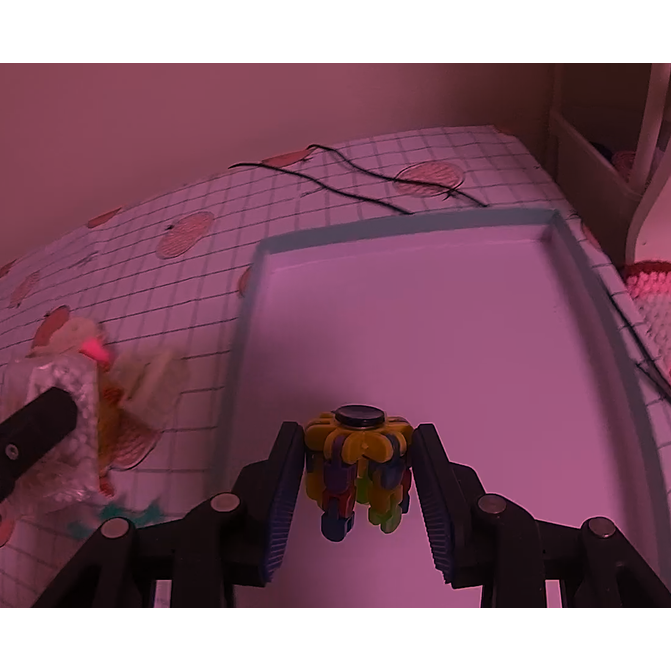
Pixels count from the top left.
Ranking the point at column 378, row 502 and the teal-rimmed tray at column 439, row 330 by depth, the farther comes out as the teal-rimmed tray at column 439, row 330.
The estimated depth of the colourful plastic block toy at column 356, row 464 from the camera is 4.4 inches.
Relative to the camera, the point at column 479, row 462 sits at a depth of 7.1 inches.
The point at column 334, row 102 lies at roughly 16.0 inches from the camera.
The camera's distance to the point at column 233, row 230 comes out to 13.9 inches.
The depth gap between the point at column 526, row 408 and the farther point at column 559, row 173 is 9.5 inches.
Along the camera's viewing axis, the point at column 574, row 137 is 13.2 inches out.
